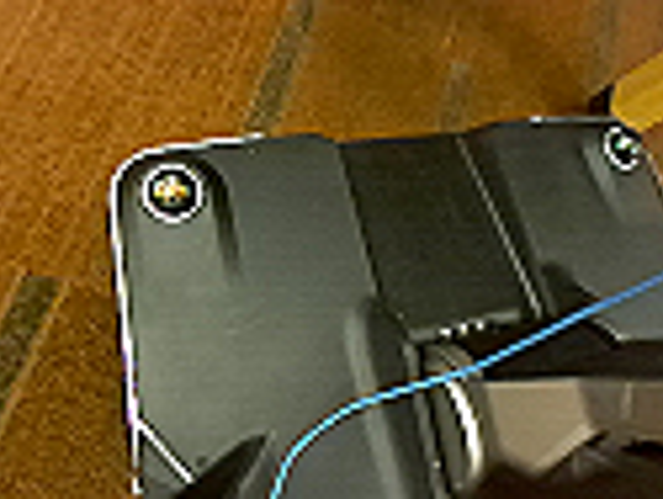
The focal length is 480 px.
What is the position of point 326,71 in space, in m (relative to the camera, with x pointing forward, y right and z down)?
(0.859, -0.009, -0.317)

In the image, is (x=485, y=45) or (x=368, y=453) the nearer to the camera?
(x=368, y=453)

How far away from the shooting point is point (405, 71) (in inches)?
35.79

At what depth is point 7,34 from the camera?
0.74m

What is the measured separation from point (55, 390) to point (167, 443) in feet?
1.21

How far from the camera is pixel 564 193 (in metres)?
0.56

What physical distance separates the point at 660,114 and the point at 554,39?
27.1 cm

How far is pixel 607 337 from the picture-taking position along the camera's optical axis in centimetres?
40.4

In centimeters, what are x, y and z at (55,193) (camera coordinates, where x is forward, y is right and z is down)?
(70.6, -39.8, -8.0)

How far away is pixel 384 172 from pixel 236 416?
0.30 meters

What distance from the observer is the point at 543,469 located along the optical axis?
0.30 meters

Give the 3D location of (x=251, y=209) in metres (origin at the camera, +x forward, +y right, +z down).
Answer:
(0.452, -0.074, -0.037)

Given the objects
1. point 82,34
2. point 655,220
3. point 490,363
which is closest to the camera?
point 490,363

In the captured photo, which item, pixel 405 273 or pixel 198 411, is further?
pixel 405 273

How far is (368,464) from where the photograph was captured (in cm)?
38.8

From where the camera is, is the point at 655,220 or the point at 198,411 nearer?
the point at 198,411

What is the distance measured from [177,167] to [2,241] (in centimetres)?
39.4

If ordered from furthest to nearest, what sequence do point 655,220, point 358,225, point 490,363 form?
point 655,220 → point 358,225 → point 490,363

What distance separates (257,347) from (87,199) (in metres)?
0.45

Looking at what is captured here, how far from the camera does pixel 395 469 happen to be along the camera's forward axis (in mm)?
388

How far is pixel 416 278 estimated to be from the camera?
1.666ft

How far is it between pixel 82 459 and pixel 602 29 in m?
1.31

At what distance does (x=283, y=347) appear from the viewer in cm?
41.3
